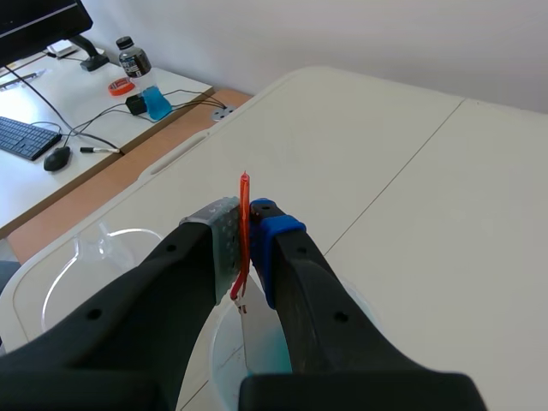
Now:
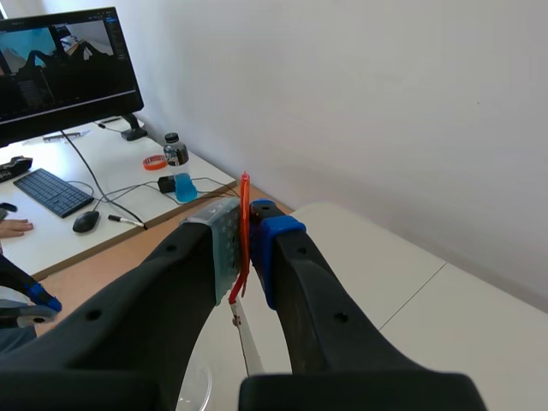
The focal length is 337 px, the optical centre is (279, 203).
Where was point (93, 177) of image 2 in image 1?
[58, 114]
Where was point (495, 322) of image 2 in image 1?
[532, 151]
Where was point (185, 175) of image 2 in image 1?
[153, 88]
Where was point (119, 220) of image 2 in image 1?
[92, 150]
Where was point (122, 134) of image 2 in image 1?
[82, 64]
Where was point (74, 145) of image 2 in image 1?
[33, 87]
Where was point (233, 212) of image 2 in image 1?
on the gripper
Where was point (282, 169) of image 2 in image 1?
[258, 58]
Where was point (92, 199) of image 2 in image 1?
[59, 135]
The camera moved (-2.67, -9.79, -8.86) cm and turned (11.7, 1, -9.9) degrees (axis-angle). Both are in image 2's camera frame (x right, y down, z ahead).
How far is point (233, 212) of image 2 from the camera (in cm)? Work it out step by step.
Match in image 1: it moves with the camera, so can't triangulate
Depth ≈ 11.6 cm
